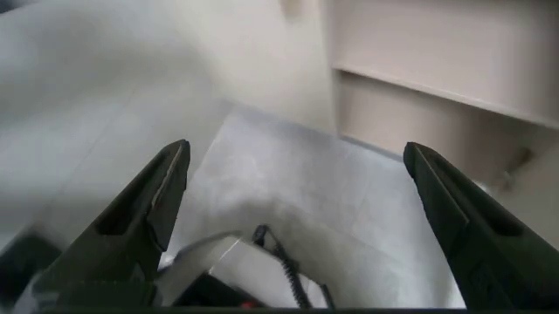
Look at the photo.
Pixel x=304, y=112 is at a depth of 73.2 cm.
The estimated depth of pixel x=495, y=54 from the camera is 50.7 cm.
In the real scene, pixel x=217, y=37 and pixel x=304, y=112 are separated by 27.2 cm, point to point.
